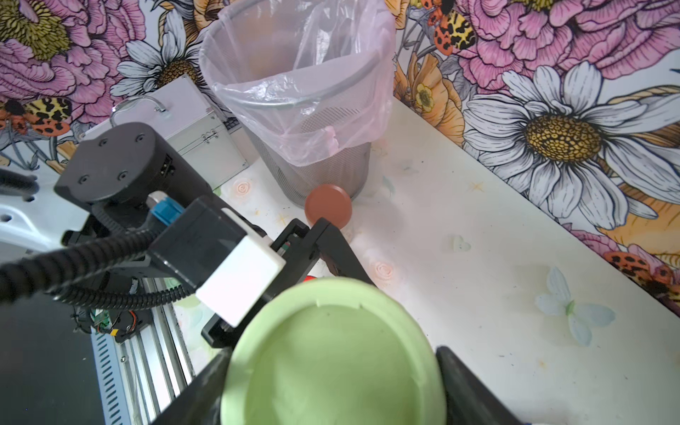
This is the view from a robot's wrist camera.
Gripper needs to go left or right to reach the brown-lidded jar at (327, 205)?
Left.
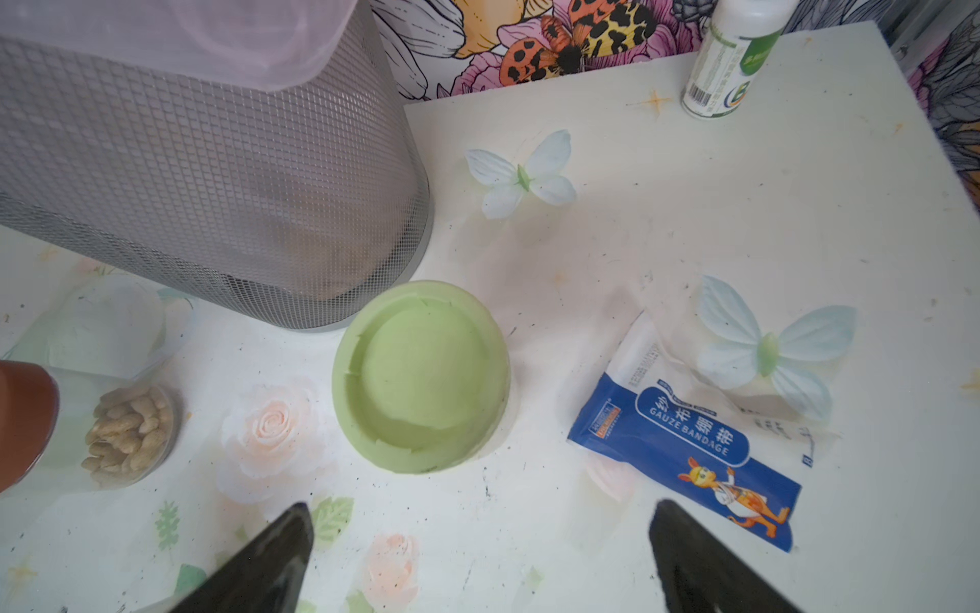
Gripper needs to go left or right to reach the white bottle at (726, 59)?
Right.
